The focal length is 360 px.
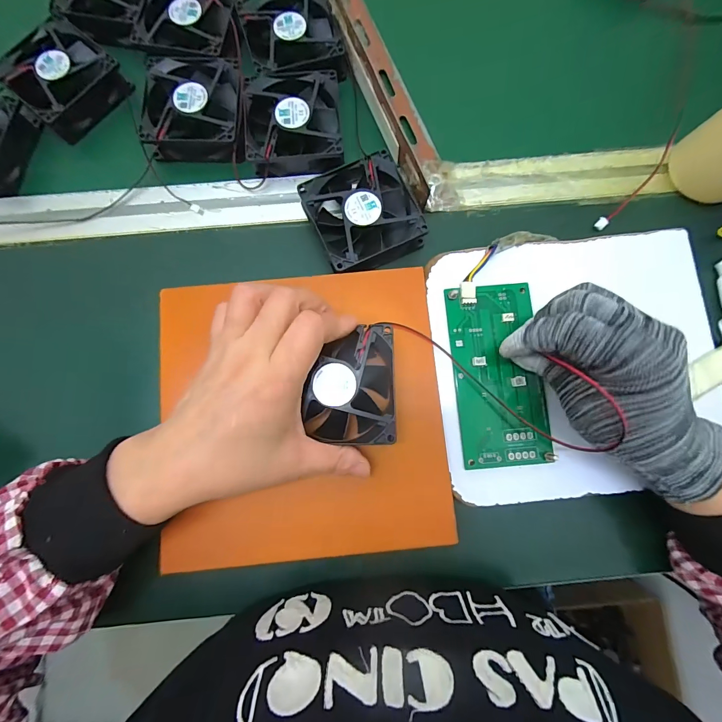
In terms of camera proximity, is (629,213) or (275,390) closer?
(275,390)

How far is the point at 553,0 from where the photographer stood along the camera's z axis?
406mm

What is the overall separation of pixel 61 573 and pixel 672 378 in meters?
0.330

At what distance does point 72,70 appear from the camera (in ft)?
1.007

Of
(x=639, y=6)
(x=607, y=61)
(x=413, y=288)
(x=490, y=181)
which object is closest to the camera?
(x=413, y=288)

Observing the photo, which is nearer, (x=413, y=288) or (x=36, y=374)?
(x=413, y=288)

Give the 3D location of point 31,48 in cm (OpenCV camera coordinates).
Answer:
(-29.3, -27.8, 31.5)

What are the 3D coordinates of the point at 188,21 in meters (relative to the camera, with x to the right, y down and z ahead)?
(-0.150, -0.295, 0.308)

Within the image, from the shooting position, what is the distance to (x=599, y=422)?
0.679 ft

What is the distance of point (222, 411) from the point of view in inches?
7.70

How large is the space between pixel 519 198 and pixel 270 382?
265 mm

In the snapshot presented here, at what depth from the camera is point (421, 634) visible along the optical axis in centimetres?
19.6

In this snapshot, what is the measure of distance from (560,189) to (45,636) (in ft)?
1.568

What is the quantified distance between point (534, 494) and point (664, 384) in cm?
11.6

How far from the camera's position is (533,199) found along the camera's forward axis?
12.11 inches

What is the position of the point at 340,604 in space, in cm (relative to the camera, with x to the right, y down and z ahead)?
(-1.3, 15.1, 22.0)

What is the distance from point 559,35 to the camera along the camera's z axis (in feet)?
1.372

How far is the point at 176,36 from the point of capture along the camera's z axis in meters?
0.312

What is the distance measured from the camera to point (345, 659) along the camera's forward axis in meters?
0.183

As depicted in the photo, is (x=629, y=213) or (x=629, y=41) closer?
(x=629, y=213)

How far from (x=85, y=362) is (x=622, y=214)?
75.4 cm

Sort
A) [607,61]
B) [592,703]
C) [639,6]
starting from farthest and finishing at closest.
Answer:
[607,61] → [639,6] → [592,703]
